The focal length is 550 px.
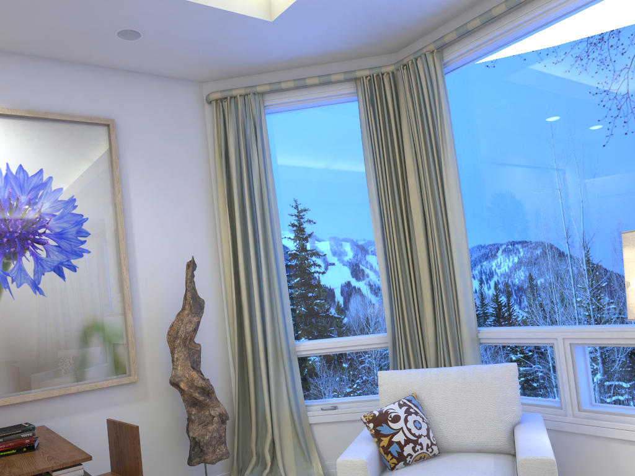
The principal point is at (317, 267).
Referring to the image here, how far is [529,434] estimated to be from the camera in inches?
86.2

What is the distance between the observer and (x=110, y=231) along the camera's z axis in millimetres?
3013

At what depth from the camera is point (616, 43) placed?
238 cm

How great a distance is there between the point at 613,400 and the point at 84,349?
8.42ft

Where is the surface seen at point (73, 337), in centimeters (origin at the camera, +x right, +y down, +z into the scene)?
(-126, 36, 285)

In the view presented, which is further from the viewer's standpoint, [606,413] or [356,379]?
[356,379]

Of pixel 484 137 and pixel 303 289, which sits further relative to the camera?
pixel 303 289

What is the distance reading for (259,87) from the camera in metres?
3.32

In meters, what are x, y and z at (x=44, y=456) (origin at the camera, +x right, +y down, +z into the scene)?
(-1.03, 0.71, 2.07)

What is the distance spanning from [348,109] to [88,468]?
2513 mm

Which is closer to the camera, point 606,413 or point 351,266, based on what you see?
point 606,413

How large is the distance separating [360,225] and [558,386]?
1.43 metres

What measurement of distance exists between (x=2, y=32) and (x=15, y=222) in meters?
0.91

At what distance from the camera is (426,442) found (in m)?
2.32

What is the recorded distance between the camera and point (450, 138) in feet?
9.82

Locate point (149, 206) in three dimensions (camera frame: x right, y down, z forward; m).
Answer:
(-0.97, -0.35, 3.17)

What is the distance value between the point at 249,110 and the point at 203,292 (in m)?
1.15

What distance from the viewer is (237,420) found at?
128 inches

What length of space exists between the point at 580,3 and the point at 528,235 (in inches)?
42.5

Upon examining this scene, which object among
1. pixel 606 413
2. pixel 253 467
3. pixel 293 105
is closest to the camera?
pixel 606 413

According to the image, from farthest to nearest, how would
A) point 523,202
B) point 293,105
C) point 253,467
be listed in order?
1. point 293,105
2. point 253,467
3. point 523,202

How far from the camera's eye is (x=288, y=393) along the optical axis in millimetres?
3237

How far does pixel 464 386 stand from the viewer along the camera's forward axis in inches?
95.2
